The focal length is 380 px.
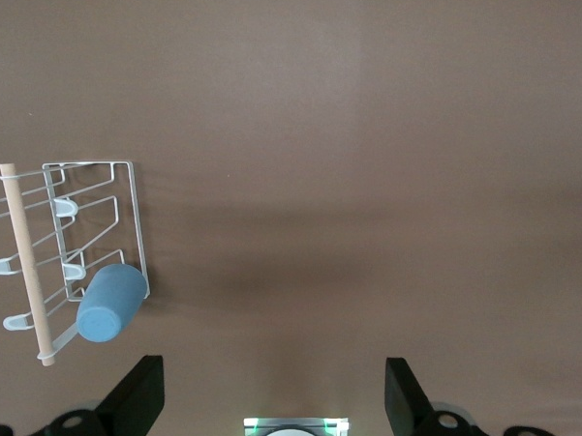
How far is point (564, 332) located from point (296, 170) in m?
0.562

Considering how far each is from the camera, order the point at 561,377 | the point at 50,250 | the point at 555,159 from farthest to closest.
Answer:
the point at 561,377, the point at 50,250, the point at 555,159

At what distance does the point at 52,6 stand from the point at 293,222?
46.2 cm

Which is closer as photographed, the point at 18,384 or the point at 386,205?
the point at 386,205

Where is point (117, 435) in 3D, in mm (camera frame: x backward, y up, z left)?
(-115, -67, 53)

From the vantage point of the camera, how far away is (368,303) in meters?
0.643

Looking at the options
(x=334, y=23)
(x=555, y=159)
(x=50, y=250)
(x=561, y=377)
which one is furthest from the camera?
(x=561, y=377)

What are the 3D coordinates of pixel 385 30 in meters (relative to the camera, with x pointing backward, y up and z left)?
(-0.535, 0.270, -0.136)

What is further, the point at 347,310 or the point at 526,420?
the point at 526,420

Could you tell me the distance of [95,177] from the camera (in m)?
0.594

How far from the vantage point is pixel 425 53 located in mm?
542

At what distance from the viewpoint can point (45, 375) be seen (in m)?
0.684

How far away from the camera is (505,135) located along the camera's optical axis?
1.871 ft

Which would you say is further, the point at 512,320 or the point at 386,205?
the point at 512,320

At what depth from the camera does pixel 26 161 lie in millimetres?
588

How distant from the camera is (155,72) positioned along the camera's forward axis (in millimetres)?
553

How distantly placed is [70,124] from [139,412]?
22.26 inches

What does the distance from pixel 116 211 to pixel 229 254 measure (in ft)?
0.629

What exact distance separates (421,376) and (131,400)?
0.672m

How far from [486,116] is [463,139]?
0.047 meters

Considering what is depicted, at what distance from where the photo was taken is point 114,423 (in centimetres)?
11.4

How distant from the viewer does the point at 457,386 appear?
0.684 metres

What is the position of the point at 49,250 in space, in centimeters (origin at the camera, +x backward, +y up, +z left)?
(-62.3, -5.4, 39.7)
